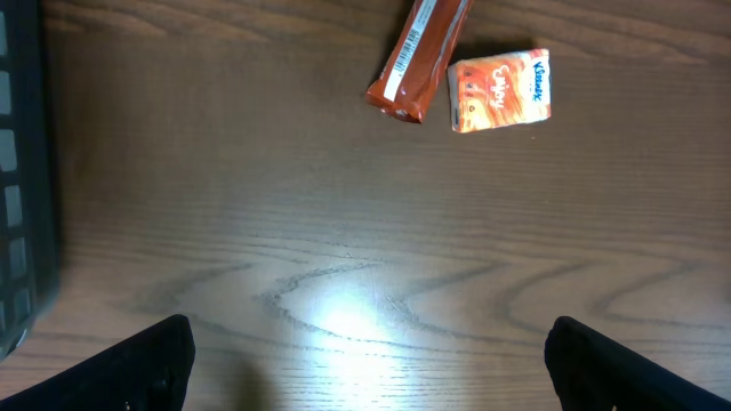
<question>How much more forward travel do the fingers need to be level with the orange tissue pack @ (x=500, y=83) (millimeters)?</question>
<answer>About 219 millimeters.</answer>
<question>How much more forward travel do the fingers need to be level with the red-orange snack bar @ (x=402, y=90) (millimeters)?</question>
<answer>About 222 millimeters.</answer>
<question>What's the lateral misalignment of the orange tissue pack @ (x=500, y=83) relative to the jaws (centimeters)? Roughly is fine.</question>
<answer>Right by 10 centimeters.</answer>
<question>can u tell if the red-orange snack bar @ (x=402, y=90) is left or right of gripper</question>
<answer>Right.</answer>
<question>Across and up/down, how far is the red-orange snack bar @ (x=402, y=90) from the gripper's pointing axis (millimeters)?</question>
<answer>Right by 26 millimeters, up by 27 millimeters.</answer>
